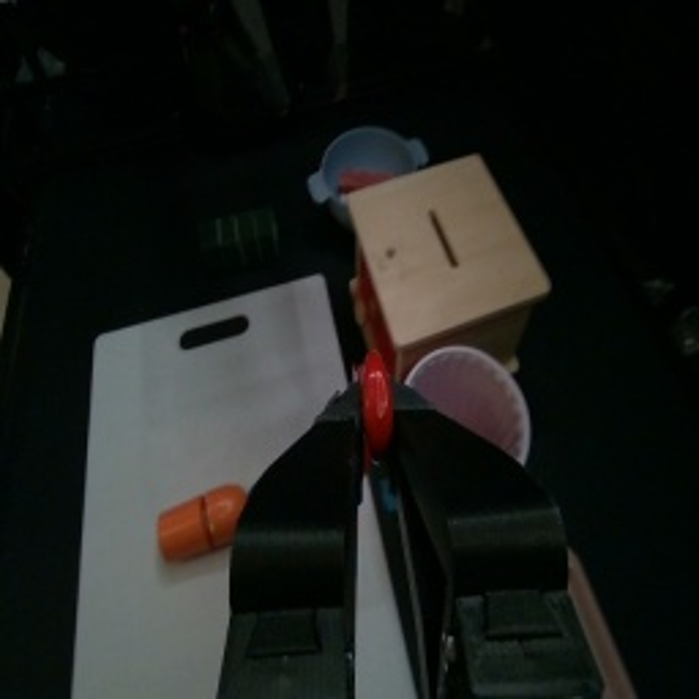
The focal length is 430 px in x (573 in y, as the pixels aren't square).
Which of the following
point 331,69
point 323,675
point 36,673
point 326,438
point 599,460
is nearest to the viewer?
point 323,675

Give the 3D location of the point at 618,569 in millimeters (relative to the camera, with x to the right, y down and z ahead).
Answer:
(246, 154, 392)

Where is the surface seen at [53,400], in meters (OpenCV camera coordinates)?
(-0.335, 0.044, 0.476)

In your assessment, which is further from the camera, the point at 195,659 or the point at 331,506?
the point at 195,659

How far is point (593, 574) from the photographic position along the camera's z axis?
0.39 m

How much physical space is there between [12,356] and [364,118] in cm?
55.6

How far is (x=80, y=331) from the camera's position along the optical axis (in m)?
0.52

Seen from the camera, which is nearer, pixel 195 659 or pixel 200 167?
pixel 195 659

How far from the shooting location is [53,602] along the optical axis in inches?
15.06

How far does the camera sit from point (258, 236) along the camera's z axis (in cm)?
53.5

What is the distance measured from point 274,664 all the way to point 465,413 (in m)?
0.35

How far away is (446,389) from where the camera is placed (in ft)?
1.27

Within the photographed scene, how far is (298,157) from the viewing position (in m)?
0.67

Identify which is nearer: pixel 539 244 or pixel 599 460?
pixel 599 460

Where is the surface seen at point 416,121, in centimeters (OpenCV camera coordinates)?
(10.7, -28.1, 71.0)

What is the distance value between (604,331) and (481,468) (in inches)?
20.15

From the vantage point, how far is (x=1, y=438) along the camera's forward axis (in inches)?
17.87

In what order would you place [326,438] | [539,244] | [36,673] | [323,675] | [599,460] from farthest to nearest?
[539,244] → [599,460] → [36,673] → [326,438] → [323,675]

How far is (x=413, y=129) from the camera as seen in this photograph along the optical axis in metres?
0.70

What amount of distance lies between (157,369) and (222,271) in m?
0.13

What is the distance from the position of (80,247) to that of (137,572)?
366 mm

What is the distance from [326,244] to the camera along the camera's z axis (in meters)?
0.58

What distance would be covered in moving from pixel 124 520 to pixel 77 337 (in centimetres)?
20.2
